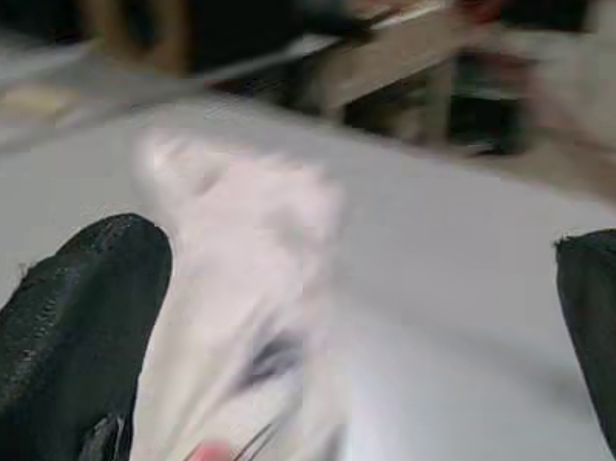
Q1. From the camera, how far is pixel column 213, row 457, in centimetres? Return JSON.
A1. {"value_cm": 27.9}

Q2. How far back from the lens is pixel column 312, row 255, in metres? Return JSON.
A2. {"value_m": 0.470}

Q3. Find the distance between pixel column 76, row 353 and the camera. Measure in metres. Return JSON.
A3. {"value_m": 0.068}

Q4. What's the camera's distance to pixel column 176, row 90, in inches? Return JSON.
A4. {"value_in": 32.6}

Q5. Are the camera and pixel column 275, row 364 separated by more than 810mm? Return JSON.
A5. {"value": false}

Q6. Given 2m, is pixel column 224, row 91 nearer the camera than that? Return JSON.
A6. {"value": true}

